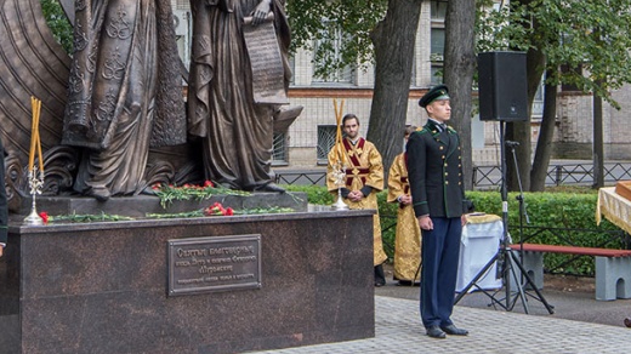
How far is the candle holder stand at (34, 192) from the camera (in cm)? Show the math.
Edges: (34, 167), (34, 226)
True size ≈ 39.3 cm
Apparent size = 226 - 167 = 59 px
Focal length ≈ 1320 px
Distance = focal length × true size / apparent size = 1320 × 39.3 / 59 = 879.3 cm
